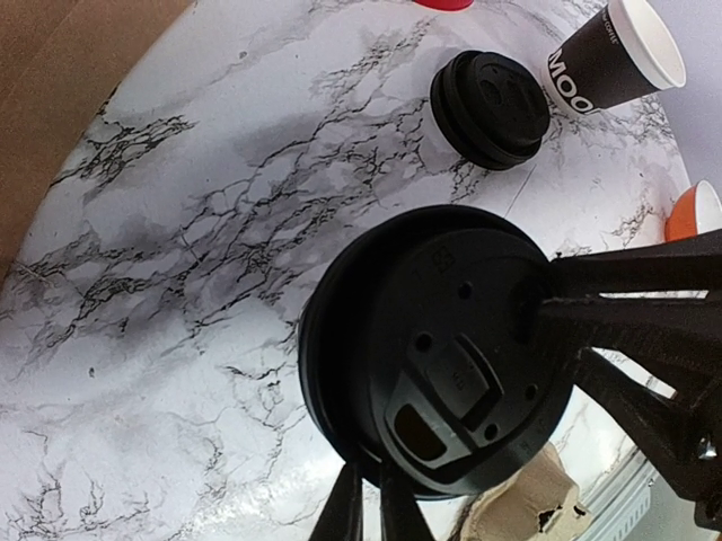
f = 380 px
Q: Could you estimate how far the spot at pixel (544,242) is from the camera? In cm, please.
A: Around 26.3 centimetres
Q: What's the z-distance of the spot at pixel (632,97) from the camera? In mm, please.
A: Around 228 millimetres
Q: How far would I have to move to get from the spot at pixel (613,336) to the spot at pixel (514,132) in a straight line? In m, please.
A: Around 0.184 metres
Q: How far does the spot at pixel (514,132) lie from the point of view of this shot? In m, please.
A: Around 0.222 metres
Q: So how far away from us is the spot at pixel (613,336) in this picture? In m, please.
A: Around 0.077 metres
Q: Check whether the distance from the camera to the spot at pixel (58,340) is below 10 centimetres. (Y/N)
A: N
